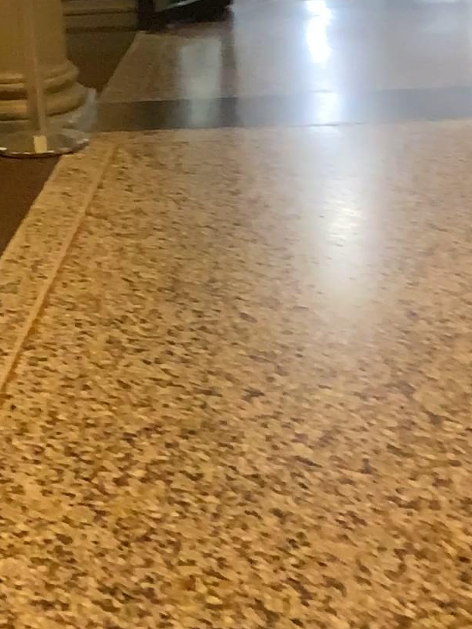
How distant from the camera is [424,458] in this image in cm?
232

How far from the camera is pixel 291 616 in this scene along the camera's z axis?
1.90m

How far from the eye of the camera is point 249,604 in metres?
1.93

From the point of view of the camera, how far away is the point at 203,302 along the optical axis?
304 centimetres

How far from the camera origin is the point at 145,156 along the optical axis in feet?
13.8

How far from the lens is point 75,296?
3.10 m

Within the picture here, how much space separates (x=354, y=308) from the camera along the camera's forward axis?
9.77 feet

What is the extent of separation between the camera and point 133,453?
2.36m

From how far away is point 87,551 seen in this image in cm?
206
